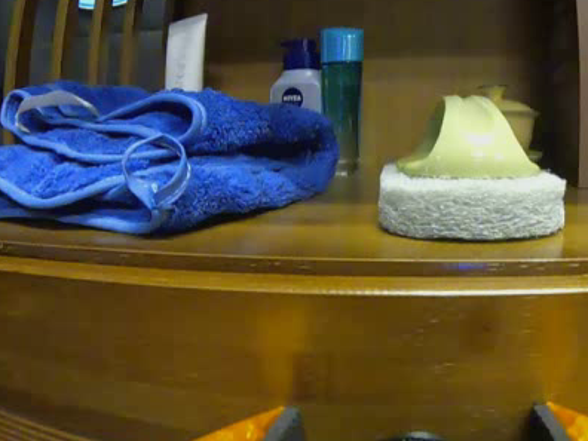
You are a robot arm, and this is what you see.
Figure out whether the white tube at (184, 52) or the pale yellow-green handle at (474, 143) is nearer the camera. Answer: the pale yellow-green handle
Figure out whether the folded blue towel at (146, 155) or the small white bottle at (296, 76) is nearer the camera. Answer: the folded blue towel
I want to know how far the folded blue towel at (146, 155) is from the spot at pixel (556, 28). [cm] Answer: 34.6 centimetres
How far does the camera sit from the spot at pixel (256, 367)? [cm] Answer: 14.1 centimetres
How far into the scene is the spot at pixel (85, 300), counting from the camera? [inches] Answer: 6.0 inches
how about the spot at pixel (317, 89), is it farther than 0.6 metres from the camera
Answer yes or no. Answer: no
